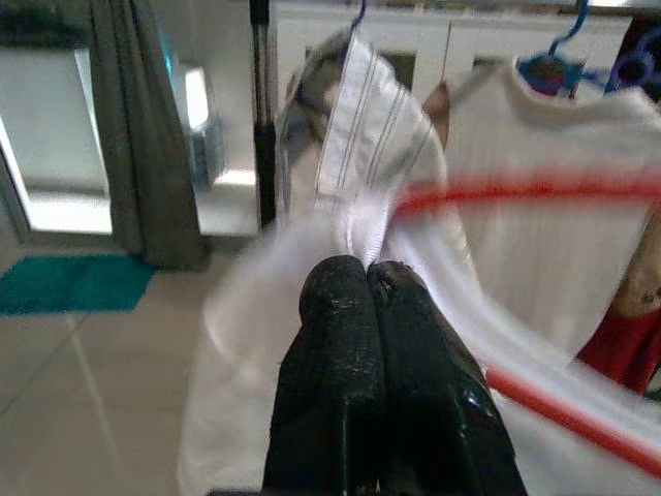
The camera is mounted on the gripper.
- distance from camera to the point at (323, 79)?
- 59.3 cm
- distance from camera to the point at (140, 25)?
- 114.8 cm
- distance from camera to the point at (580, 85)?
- 53.3 cm
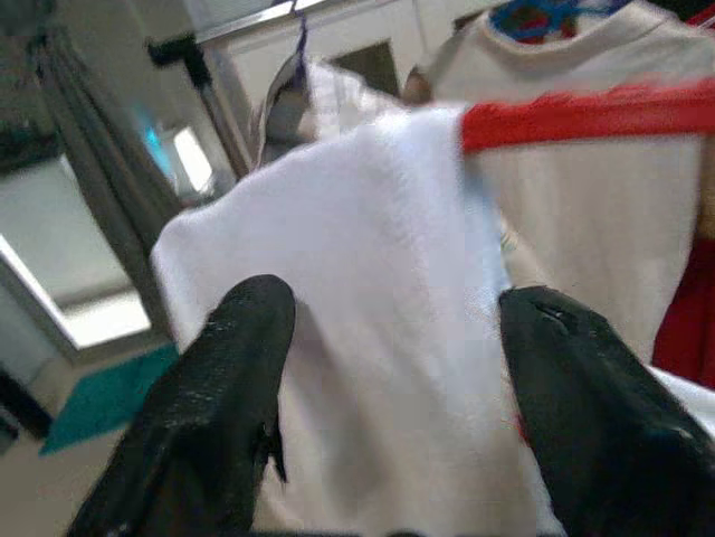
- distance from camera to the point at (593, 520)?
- 6.7 cm
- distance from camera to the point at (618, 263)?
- 58.0 cm
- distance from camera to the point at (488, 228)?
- 8.9 cm
